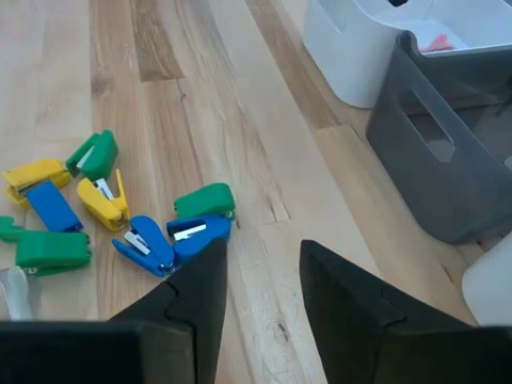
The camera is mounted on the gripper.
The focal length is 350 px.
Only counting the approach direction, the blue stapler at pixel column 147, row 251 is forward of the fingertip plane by 3.3 inches.
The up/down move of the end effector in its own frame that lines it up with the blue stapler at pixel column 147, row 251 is 1.9 inches down.
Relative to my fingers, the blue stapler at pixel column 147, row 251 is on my left.
